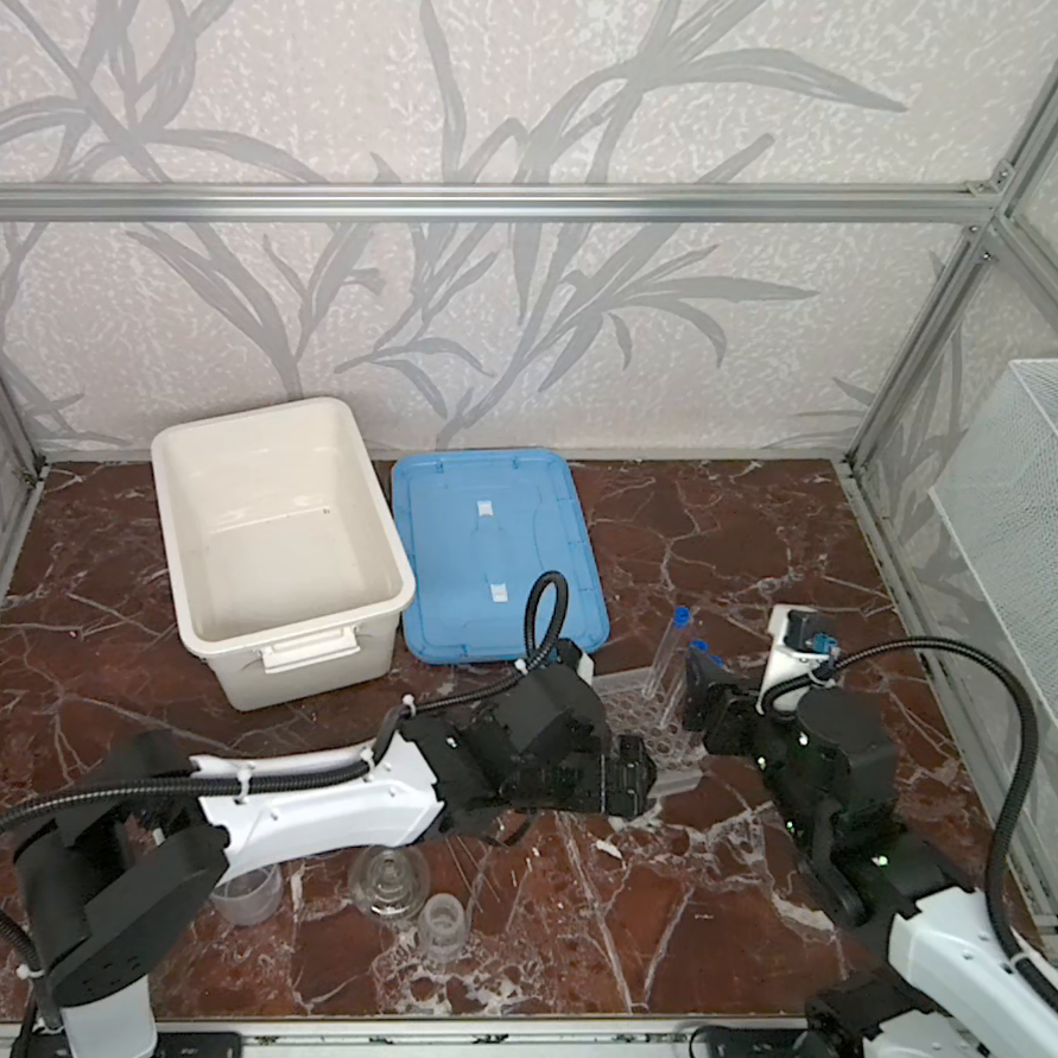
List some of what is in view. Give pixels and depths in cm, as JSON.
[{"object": "small clear glass beaker", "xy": [444, 938], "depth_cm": 82.2}]
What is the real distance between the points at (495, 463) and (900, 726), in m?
0.586
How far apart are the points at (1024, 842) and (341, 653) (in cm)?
76.2
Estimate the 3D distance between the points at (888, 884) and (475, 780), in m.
0.284
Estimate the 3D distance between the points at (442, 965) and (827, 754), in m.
0.415
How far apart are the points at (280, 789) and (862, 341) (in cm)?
100.2
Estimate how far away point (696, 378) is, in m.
1.190
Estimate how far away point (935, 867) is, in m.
0.595
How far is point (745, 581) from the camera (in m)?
1.109
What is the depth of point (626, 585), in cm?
110.3
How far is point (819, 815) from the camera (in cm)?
61.7
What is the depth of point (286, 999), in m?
0.800
